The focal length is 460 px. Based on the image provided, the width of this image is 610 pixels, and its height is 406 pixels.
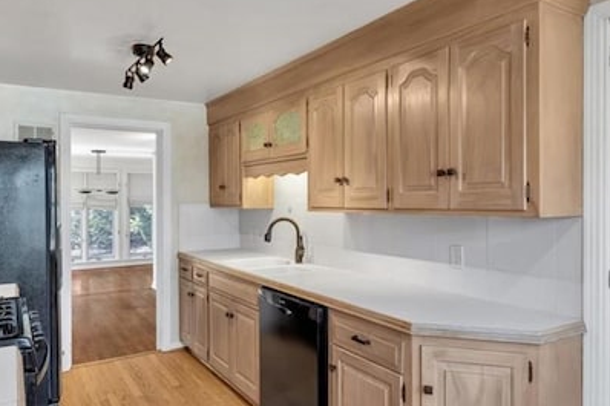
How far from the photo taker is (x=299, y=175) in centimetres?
346

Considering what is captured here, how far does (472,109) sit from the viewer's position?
78.3 inches

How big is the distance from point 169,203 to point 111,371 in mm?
1469

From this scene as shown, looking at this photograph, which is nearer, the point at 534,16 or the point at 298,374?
the point at 534,16

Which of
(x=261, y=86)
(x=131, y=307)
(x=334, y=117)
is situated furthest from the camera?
(x=131, y=307)

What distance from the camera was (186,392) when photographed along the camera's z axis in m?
3.29

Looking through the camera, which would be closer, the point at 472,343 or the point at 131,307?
the point at 472,343

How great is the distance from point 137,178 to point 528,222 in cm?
838

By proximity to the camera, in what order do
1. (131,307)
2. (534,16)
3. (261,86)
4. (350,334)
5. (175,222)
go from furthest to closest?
1. (131,307)
2. (175,222)
3. (261,86)
4. (350,334)
5. (534,16)

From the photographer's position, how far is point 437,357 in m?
1.90

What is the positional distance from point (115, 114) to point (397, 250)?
8.62 ft

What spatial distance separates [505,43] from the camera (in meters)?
1.87

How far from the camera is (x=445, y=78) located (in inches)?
82.0

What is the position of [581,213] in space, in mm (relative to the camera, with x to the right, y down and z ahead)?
(1087, 40, 1945)

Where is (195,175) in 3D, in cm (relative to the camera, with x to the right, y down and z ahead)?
(-104, -26, 426)

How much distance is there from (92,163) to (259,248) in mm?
6025

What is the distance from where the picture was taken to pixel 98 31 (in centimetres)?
234

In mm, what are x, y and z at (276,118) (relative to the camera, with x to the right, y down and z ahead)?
(-214, -609, 3317)

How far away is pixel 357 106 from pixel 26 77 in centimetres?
243

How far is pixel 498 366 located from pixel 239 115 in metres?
2.68

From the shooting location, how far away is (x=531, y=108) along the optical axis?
5.93 ft

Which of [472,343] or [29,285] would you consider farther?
[29,285]

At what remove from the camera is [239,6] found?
83.8 inches
